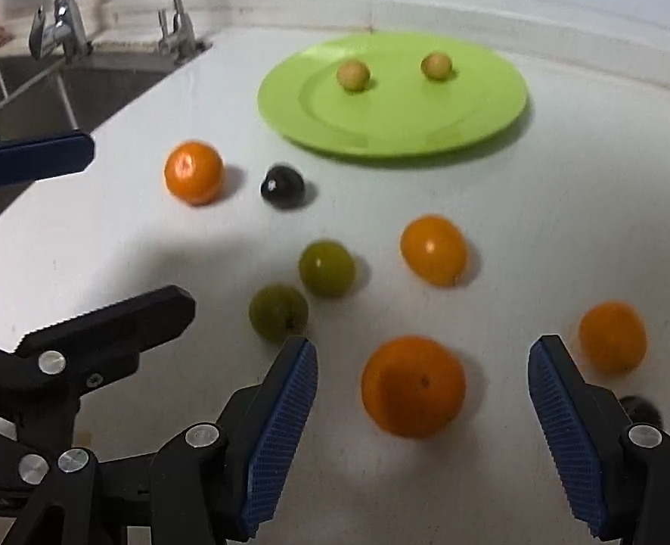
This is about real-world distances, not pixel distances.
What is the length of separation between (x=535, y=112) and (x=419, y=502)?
1.020ft

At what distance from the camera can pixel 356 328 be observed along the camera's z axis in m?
0.223

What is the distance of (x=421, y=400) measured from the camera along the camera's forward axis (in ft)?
0.535

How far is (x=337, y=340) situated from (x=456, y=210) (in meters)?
0.111

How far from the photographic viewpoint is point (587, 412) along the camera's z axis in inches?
3.12

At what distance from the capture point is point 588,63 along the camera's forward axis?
38.5cm

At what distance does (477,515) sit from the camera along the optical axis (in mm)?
157

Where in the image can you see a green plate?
[477, 122]

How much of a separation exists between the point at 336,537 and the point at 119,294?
178 millimetres

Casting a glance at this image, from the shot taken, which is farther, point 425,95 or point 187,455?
point 425,95

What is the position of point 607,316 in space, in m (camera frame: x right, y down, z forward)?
(0.117, 0.022, 0.177)

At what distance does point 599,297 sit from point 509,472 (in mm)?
108

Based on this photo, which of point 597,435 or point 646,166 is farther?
point 646,166

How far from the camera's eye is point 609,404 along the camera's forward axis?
0.080m

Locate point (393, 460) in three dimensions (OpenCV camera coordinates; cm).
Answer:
(2.1, 7.7, 17.8)

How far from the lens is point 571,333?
0.670 feet

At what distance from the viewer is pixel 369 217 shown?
0.900ft

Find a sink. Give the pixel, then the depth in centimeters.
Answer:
(37,93), 59.6 centimeters
